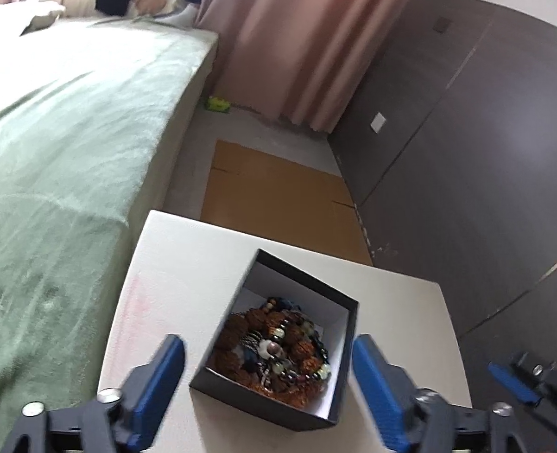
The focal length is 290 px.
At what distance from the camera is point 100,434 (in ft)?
0.154

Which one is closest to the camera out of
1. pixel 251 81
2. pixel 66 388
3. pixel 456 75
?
pixel 66 388

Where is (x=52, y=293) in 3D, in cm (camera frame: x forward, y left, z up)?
(18.5, 19.6, -5.1)

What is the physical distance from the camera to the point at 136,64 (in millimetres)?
587

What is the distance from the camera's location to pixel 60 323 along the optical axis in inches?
6.82

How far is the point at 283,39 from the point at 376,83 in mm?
521

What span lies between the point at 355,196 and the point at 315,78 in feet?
2.206

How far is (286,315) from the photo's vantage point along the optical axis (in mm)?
238

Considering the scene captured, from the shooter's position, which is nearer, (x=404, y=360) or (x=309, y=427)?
(x=309, y=427)

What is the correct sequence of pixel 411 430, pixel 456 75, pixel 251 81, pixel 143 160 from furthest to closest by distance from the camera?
pixel 251 81 → pixel 456 75 → pixel 143 160 → pixel 411 430

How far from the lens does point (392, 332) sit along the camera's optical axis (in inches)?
12.19

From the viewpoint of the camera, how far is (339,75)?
4.516 feet

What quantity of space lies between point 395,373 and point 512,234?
2.427ft

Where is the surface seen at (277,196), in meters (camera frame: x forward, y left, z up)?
(1.144, 0.004, 0.121)

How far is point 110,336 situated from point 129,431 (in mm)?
166

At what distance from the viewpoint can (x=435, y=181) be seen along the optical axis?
2.833ft

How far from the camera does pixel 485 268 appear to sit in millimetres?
616

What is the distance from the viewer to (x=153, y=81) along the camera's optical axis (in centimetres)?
54.3

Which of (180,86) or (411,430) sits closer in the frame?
(411,430)

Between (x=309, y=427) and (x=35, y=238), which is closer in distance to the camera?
(x=309, y=427)

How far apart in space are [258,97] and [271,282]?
56.51 inches

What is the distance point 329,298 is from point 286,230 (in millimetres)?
785

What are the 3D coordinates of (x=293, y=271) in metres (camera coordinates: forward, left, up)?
(0.241, -0.013, -0.038)
